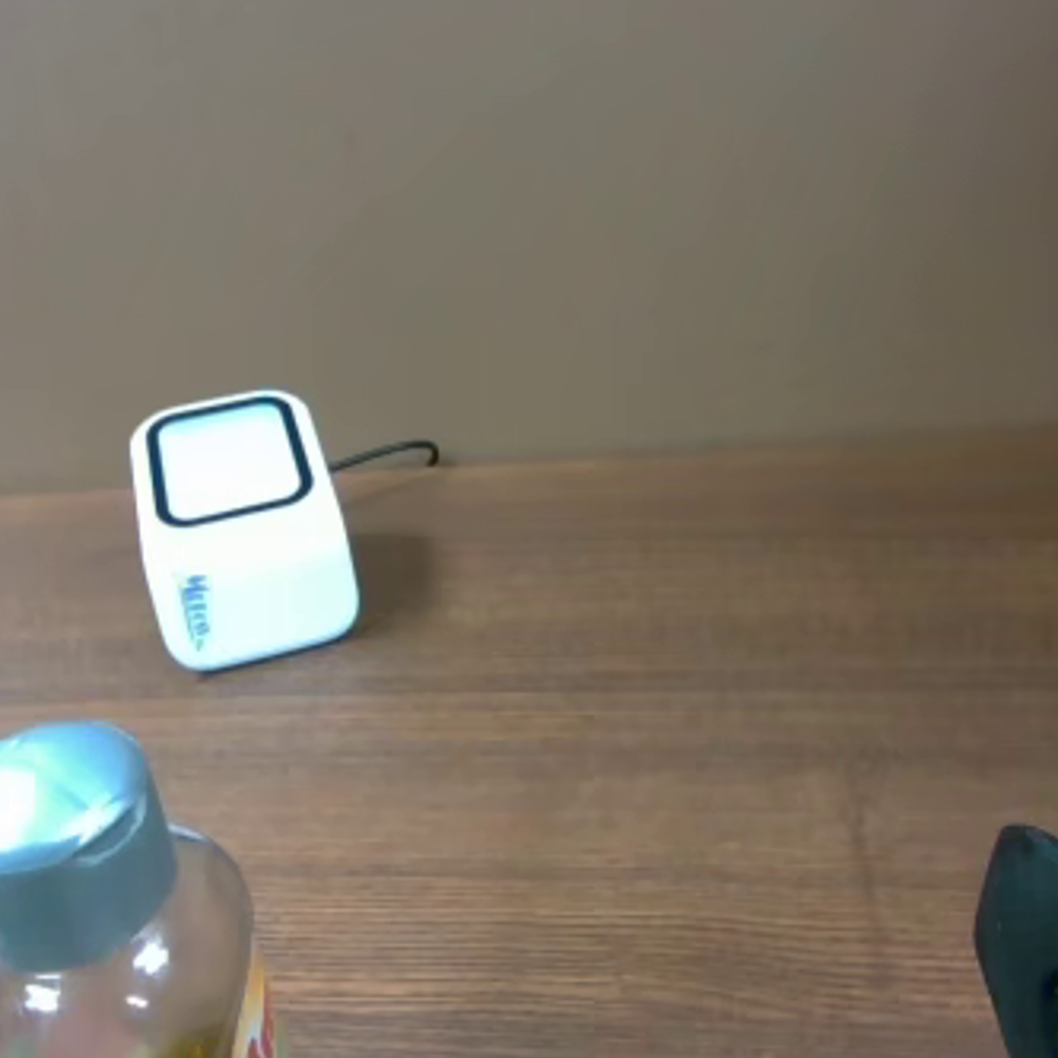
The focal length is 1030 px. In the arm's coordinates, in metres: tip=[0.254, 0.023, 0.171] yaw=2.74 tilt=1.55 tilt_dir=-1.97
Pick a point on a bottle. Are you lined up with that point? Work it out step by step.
Bottle: at (122, 976)
Where the gripper would land if it went straight down: below the image
Error right in the image ~ -0.060 m
Error up in the image ~ 0.037 m
Image right, in the arm's axes = (cos(yaw), sin(yaw)) = (cos(2.74), sin(2.74)) = (-0.920, 0.391)
Image up, in the arm's axes = (-sin(yaw), cos(yaw)) = (-0.391, -0.920)
Move = error right * image right + error up * image up = -0.060 * (-0.920, 0.391) + 0.037 * (-0.391, -0.920) = (0.041, -0.058) m
New position = tip + move = (0.254, 0.023) + (0.041, -0.058) = (0.295, -0.035) m
Length of the move = sqrt(0.041**2 + (-0.058)**2) = 0.071 m
Lined up (within 0.02 m)? 0.071 >= 0.02, so no
